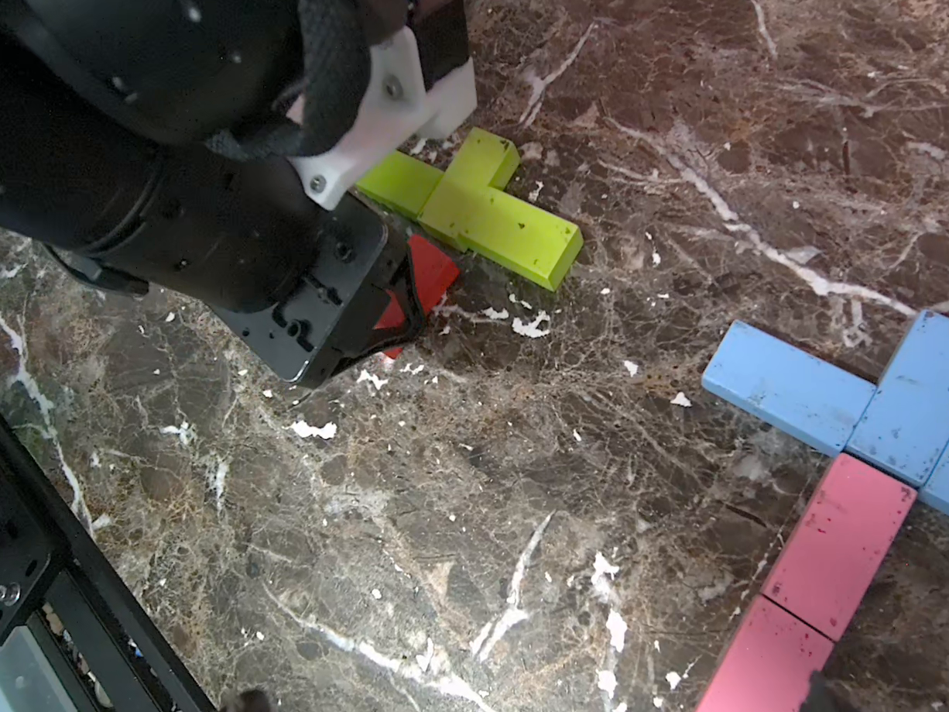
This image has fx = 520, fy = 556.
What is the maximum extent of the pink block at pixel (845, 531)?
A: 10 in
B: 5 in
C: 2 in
C: 2 in
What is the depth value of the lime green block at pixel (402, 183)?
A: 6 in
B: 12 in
B: 12 in
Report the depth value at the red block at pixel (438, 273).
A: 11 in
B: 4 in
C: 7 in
A: 11 in
